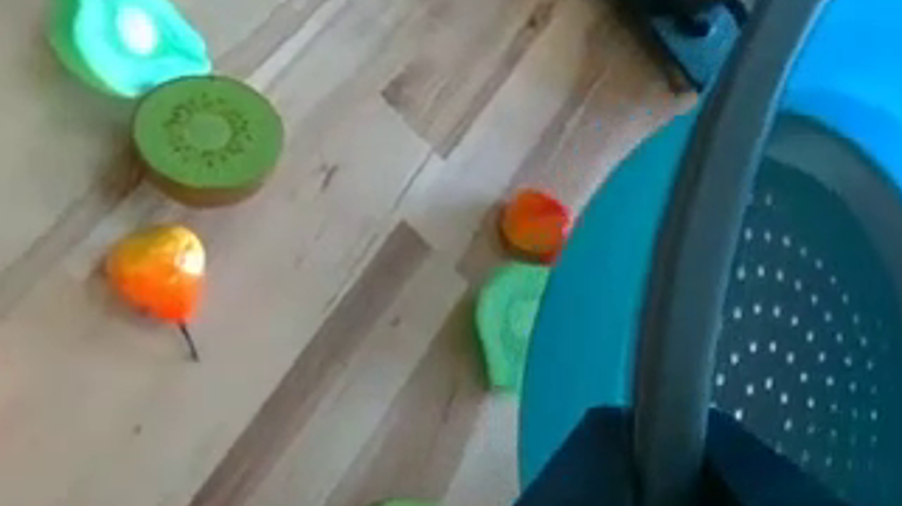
<question>Grasp planning: width of the fruit at (209, 130), in mm? Roughly is fine. Reply in plain English.</question>
<answer>In reality, the fruit at (209, 130) is 49 mm wide.</answer>
<question>how far away is the fruit at (209, 130) from the camera in this shot
Use mm. Roughly is fine. Reply in plain English.</question>
<answer>The camera is separated from the fruit at (209, 130) by 326 mm.</answer>
